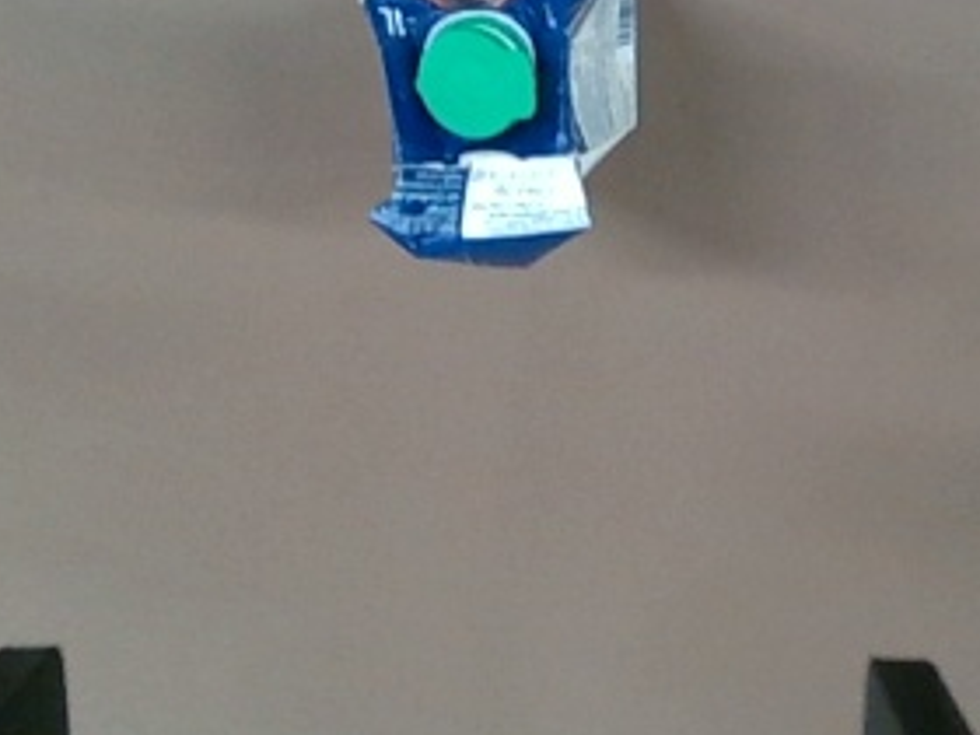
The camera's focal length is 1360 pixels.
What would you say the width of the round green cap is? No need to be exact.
about 32 mm
